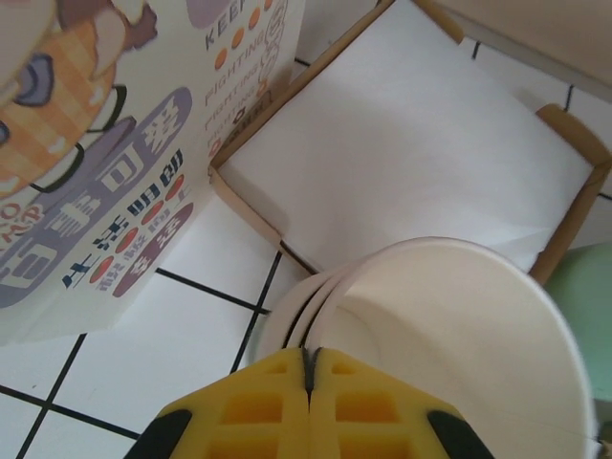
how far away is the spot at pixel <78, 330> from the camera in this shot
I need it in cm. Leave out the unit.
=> 19
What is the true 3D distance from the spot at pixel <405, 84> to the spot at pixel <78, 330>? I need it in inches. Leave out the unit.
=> 10
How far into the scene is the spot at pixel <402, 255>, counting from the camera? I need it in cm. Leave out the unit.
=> 11
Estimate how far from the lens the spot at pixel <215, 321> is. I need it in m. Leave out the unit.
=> 0.26
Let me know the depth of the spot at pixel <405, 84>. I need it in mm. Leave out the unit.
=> 273
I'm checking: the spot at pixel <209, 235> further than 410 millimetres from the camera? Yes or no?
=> No.
